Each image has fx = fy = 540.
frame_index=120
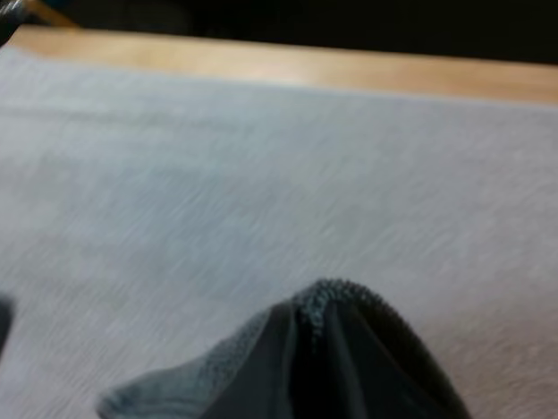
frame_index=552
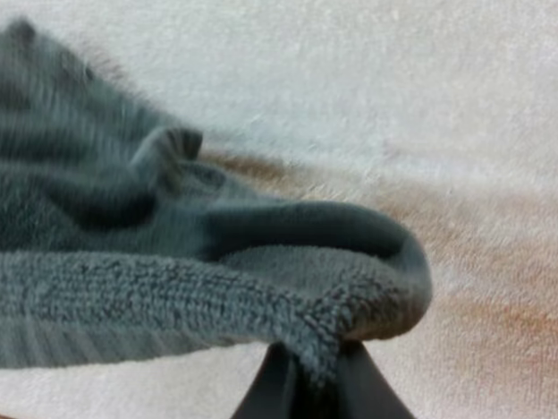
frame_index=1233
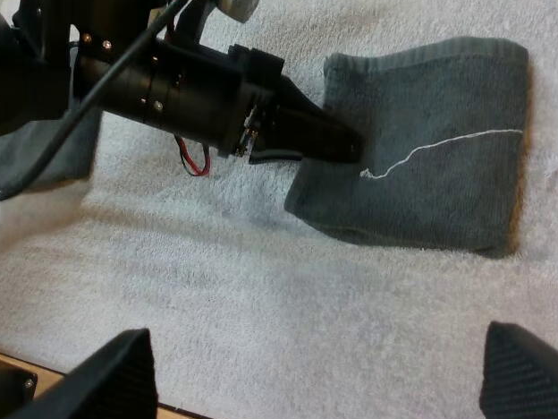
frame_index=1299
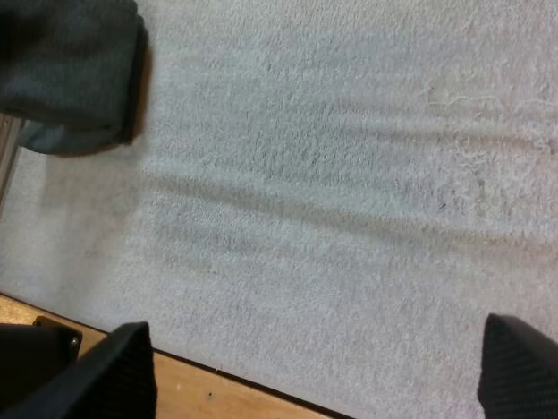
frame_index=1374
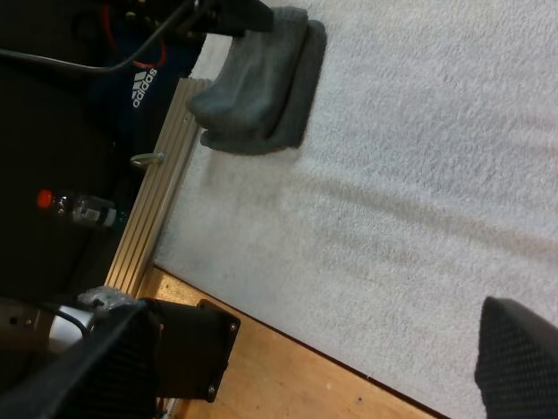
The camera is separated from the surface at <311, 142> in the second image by 33.4 cm.
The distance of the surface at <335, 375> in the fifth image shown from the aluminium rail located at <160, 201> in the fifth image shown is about 36.8 cm.
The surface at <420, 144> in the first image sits 50.2 cm from the camera.
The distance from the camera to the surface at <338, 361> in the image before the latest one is 38.3 cm.
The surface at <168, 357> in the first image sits 48.8 cm from the camera.
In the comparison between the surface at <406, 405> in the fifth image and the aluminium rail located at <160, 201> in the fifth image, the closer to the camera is the surface at <406, 405> in the fifth image.
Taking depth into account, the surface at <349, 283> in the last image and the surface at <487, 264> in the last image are 12.6 cm apart.
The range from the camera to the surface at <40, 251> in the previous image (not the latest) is 60.0 cm.
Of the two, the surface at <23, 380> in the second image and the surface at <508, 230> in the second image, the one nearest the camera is the surface at <508, 230> in the second image.
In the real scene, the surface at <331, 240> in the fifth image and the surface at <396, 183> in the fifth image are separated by 8.2 cm, point to point.
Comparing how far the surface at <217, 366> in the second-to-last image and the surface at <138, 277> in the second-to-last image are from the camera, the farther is the surface at <138, 277> in the second-to-last image.
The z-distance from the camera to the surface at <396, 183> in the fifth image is 47.7 cm.
